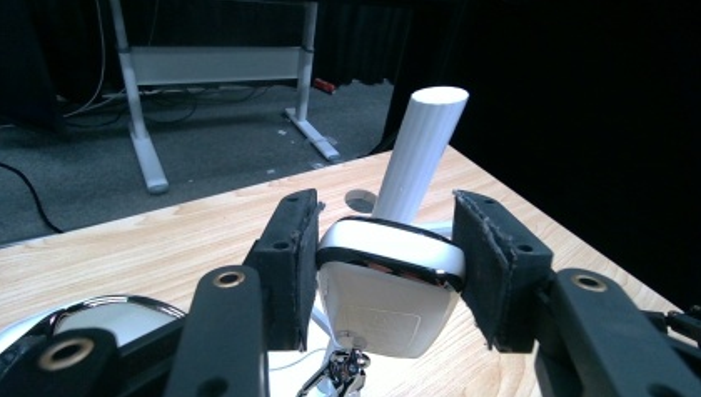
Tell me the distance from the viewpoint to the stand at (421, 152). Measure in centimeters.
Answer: The stand at (421, 152) sits about 14.0 centimeters away.
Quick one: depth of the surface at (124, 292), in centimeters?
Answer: I'd estimate 32.6 centimeters.
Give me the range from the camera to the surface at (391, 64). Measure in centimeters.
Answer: About 263.0 centimeters.
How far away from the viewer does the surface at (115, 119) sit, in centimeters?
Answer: Close to 162.9 centimeters.
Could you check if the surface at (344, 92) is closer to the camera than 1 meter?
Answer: No
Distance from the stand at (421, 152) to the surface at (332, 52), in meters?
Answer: 2.339 meters or so.
